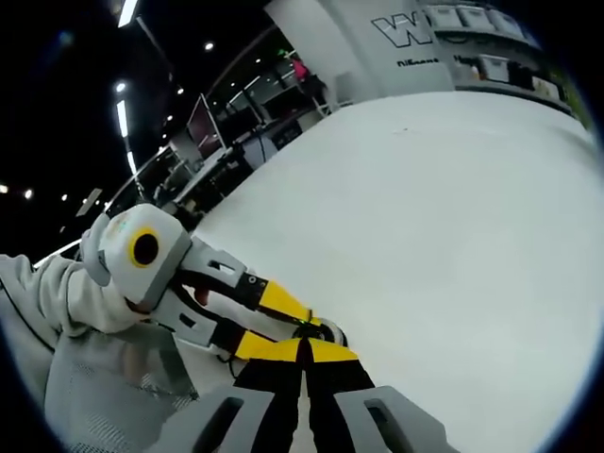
Estimate the distance between the camera and the point at (146,342). I need it in cm.
about 21.4 centimetres
How far does the camera sit from the point at (411,160)? I need it in cm.
about 26.5 centimetres
What's the as-the-crow-flies distance from the point at (411,160) to the point at (306,240)? I need it in cm.
about 20.8 centimetres
Is the point at (430,225) at less than 7 centimetres from the camera? Reply YES or NO.
NO
What is the true 3D distance from the point at (439,147) to the point at (430,225)? I need it in cm.
about 19.5 centimetres
Check whether the point at (285,75) lies at a greater depth than the point at (439,147). Reply YES or NO.
YES
The point at (306,240) is it farther from camera than the point at (473,206)? Reply YES or NO.
YES
How far would I have to move to get from the point at (146,342) to the point at (285,75) in a straight line? I need it in cm.
about 377.7 centimetres
